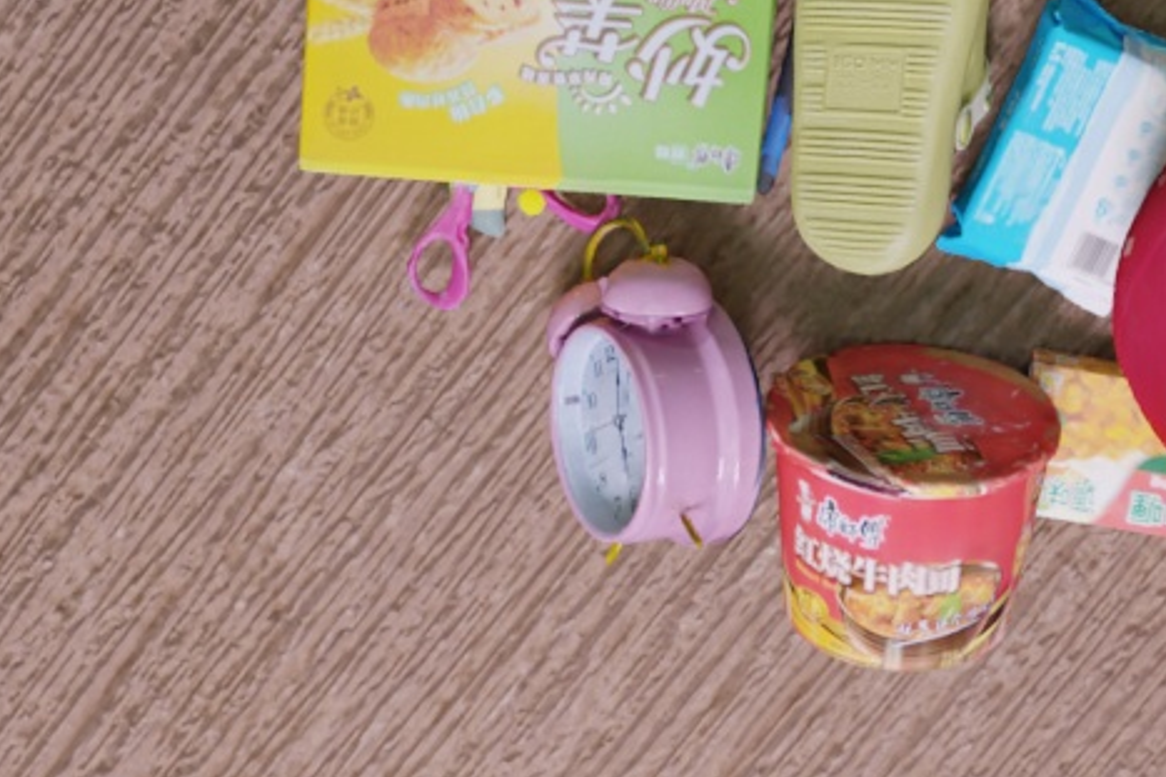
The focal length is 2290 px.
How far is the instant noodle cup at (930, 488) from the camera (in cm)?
107.0
